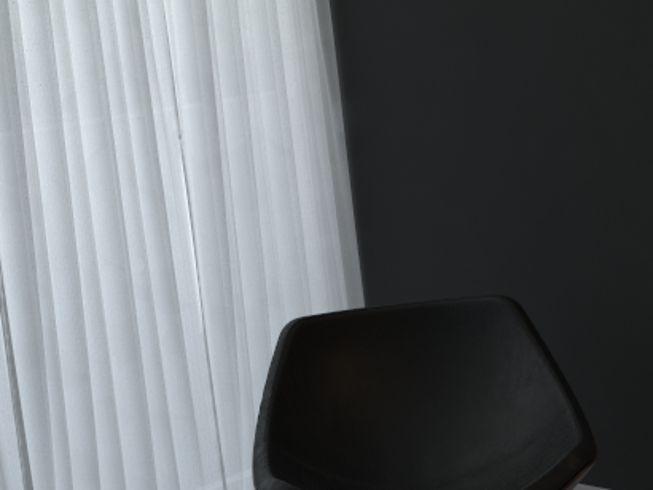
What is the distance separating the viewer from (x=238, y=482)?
13.3 feet

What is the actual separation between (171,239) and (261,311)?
367 mm

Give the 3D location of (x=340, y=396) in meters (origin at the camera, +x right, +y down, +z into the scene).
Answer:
(0.03, 0.38, 3.55)

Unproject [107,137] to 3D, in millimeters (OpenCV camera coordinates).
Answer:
(-575, -283, 3679)

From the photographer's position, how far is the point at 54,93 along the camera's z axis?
11.7 feet

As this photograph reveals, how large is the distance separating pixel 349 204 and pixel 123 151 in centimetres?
84

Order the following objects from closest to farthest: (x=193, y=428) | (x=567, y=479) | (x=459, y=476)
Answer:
(x=567, y=479) < (x=459, y=476) < (x=193, y=428)

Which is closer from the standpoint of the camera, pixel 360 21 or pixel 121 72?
pixel 121 72

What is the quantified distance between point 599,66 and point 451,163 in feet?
1.96

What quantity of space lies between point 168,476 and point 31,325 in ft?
2.05

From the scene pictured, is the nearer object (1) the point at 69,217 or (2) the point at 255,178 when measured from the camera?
(1) the point at 69,217

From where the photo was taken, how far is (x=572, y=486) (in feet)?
9.84

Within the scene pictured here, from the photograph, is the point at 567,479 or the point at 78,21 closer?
the point at 567,479

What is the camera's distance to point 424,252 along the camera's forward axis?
415cm

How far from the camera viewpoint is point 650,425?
3.67 m

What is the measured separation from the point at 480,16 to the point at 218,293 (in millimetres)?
1062

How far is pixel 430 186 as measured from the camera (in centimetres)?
408

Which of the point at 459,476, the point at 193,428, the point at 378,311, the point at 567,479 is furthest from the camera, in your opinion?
the point at 193,428

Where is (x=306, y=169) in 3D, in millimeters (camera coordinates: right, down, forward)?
(-59, -227, 4181)

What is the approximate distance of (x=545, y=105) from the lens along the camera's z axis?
3718 mm

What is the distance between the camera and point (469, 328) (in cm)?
359

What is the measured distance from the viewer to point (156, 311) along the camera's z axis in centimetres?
388

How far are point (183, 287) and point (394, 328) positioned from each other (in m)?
0.64
